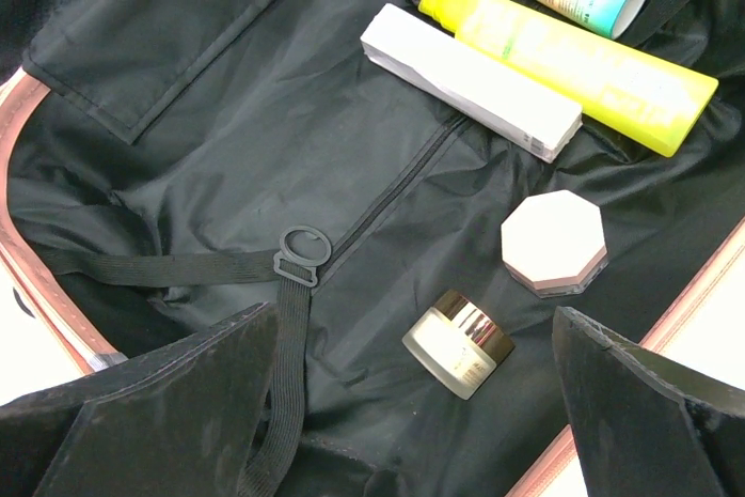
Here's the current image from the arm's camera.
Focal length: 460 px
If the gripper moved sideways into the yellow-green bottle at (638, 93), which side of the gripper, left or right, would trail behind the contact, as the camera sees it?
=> left
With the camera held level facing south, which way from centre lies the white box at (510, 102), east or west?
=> west
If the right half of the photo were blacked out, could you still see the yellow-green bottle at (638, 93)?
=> no
